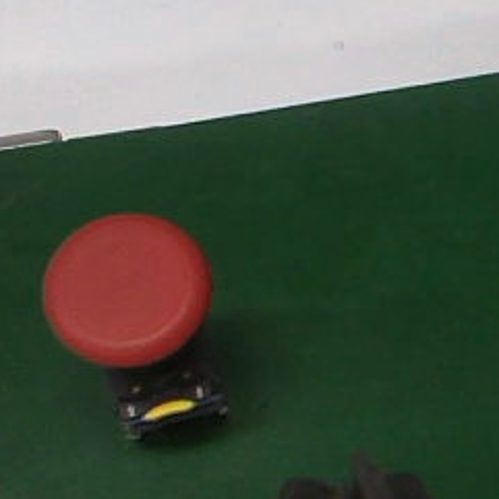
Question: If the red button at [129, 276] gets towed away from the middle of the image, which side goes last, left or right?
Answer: Right

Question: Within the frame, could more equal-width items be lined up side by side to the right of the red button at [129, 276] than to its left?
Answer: Yes

